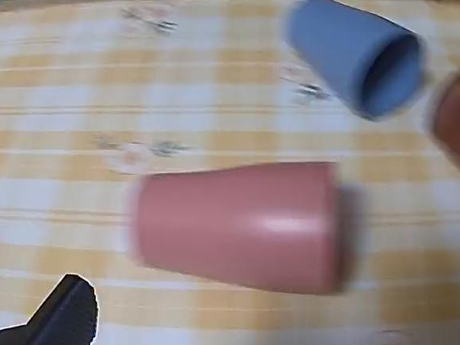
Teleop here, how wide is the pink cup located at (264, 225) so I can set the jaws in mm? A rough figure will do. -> 59
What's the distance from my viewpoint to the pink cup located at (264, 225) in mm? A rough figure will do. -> 224
